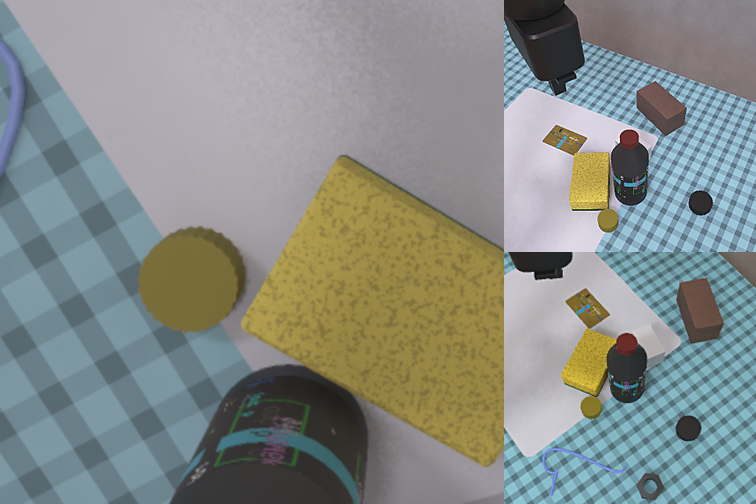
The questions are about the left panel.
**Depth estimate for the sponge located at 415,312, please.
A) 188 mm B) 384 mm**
B

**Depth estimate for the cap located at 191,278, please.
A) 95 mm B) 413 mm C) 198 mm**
B

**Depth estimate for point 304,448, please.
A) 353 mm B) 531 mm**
A

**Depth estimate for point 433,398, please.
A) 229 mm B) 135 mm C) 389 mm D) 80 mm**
C

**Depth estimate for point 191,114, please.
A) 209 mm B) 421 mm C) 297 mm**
B

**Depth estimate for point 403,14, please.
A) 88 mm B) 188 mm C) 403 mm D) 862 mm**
C

